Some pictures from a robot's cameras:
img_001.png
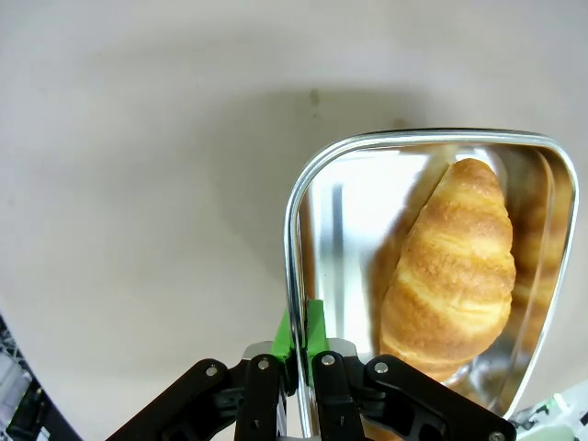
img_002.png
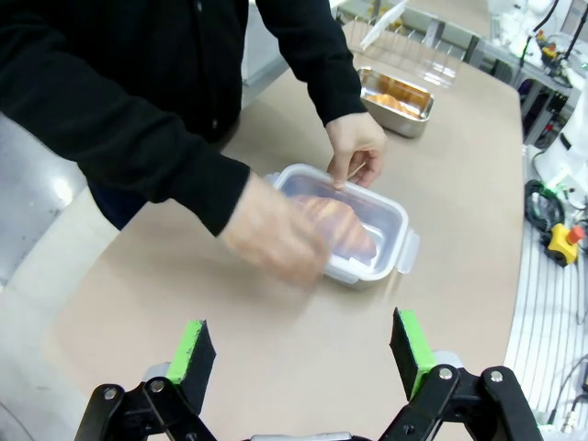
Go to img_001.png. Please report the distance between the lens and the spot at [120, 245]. It's 22.0 cm away.
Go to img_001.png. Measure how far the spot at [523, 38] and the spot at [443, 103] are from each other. I get 9.8 cm.
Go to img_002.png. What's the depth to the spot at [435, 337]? It's 41.1 cm away.
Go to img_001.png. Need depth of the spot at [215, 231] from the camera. About 22.3 cm.
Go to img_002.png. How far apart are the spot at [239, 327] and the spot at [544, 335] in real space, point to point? Looks like 63.8 cm.
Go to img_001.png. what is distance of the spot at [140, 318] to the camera About 24.6 cm.
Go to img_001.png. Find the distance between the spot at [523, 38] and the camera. Estimated at 18.2 cm.
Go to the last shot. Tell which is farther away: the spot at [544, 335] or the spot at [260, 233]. The spot at [544, 335] is farther.
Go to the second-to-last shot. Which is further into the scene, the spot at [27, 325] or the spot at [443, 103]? The spot at [27, 325] is the more distant one.
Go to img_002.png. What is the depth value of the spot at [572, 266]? 64.8 cm or so.
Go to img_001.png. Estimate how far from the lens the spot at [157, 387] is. About 28.0 cm from the camera.
